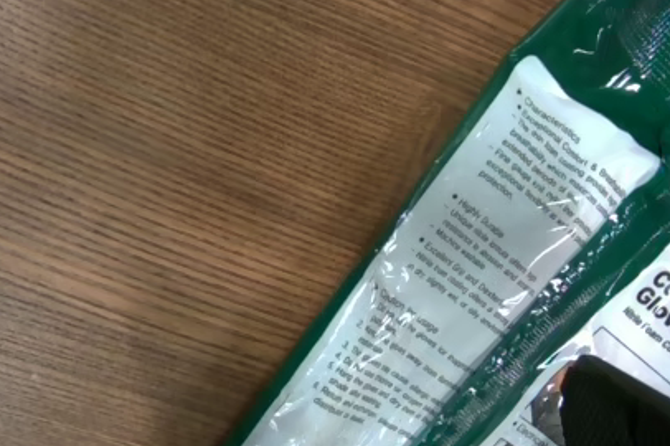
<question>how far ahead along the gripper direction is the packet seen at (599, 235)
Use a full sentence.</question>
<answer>The gripper's remaining advance to be level with the packet is 6.4 cm.</answer>
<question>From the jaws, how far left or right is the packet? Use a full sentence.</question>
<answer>Lining my fingers up with the packet takes a sideways move of 9.2 cm right.</answer>
